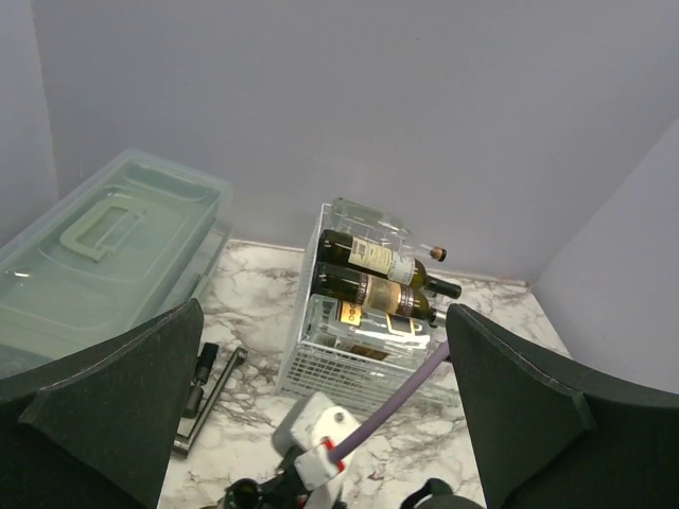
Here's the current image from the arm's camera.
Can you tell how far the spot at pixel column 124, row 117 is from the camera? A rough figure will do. ~0.71 m
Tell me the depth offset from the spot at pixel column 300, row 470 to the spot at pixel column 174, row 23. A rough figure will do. ~0.40 m
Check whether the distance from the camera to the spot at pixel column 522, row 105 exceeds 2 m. No
